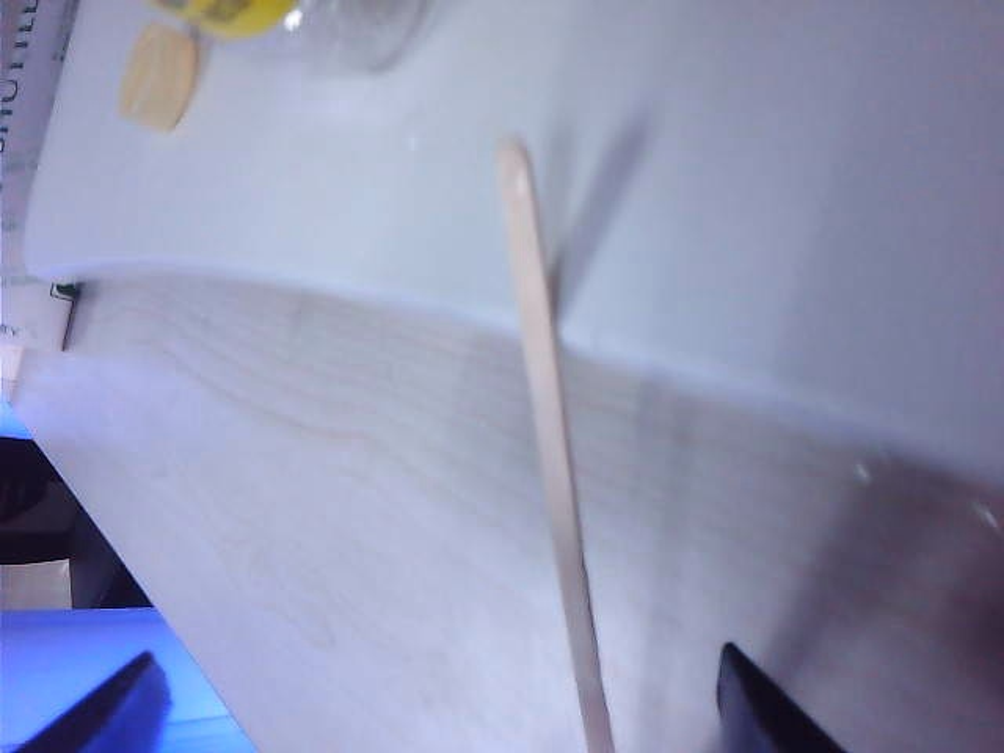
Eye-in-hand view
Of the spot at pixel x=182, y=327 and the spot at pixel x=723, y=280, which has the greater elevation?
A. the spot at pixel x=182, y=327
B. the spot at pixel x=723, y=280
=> B
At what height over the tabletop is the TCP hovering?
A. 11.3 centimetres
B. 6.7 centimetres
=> B
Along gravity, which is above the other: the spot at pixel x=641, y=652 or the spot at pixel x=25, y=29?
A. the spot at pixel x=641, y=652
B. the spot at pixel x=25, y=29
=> B
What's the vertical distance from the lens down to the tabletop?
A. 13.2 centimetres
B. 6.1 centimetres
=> A
